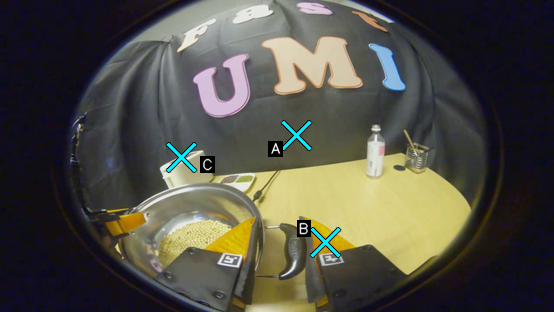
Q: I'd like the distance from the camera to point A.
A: Approximately 55.1 cm.
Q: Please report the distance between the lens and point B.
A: Approximately 8.2 cm.
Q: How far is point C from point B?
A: Approximately 67.2 cm.
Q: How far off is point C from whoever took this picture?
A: Approximately 53.6 cm.
